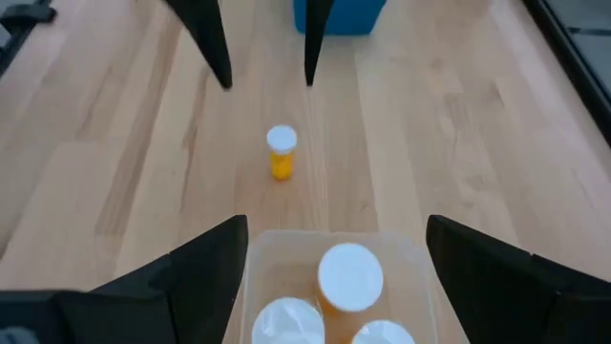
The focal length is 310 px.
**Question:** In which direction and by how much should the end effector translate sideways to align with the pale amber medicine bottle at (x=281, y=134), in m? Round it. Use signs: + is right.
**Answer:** -0.03

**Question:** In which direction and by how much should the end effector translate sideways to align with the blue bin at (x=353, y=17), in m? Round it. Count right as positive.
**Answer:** +0.05

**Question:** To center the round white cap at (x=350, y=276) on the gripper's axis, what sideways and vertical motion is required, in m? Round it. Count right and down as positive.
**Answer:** [+0.02, +0.08]

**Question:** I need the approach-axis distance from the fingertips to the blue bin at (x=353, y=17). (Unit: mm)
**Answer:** 356

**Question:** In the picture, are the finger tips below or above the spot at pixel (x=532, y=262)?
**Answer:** above

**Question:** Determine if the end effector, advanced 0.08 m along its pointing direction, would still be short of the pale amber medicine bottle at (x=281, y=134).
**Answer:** yes

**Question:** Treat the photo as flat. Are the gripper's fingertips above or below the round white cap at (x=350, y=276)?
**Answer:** above

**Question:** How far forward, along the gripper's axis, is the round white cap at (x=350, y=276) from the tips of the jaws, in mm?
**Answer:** 72

